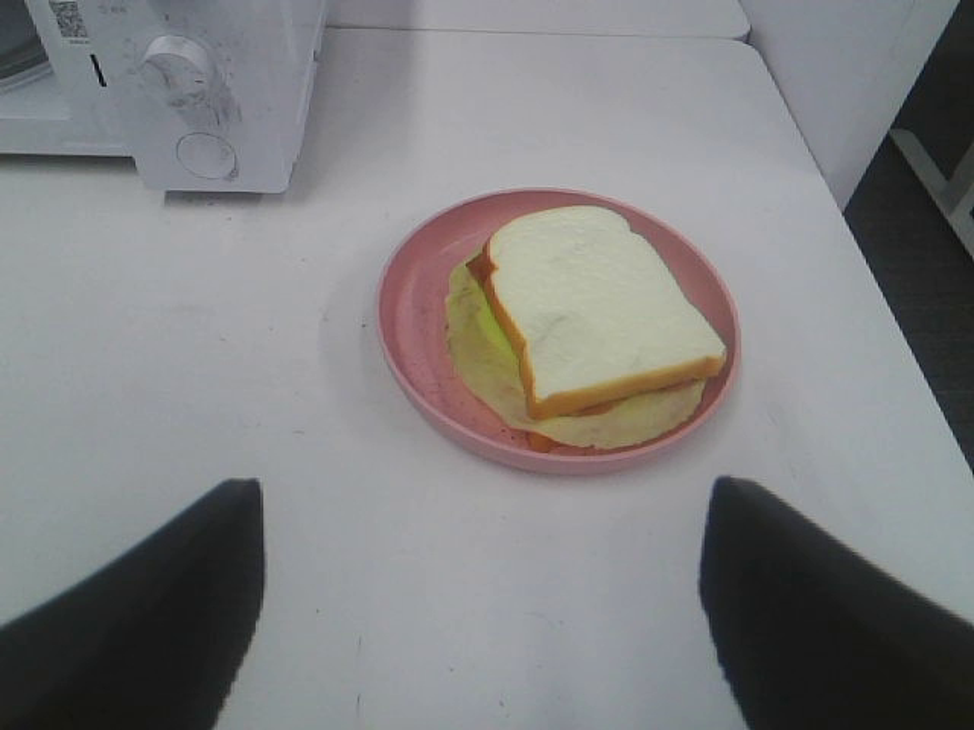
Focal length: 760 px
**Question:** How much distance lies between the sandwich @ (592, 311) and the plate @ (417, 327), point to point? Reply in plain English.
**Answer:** They're about 108 mm apart.

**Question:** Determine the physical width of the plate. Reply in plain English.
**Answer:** I'd estimate 203 mm.

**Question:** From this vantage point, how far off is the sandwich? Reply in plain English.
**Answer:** Depth: 410 mm.

